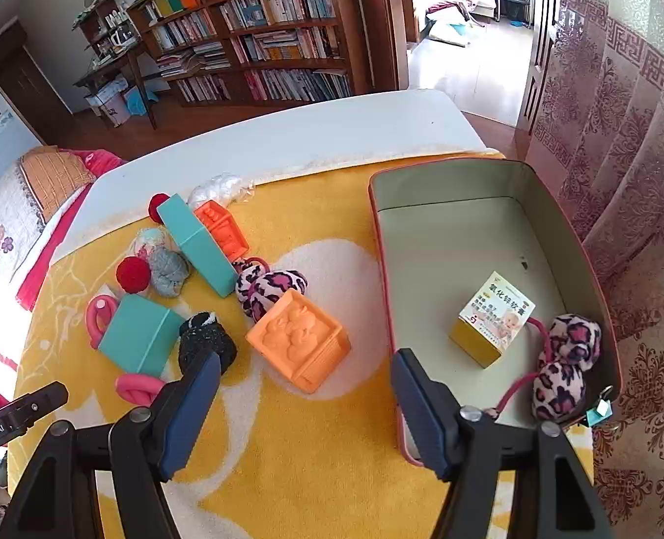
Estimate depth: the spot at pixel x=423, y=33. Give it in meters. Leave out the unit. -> 2.105
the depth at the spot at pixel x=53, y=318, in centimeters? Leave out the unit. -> 32.8
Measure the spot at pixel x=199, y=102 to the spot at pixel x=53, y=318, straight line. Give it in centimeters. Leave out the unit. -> 227.2
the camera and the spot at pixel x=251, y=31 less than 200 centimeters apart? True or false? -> True.
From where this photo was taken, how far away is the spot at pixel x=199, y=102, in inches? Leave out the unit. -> 78.3
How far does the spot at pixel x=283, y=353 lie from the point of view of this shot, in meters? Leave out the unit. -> 0.205
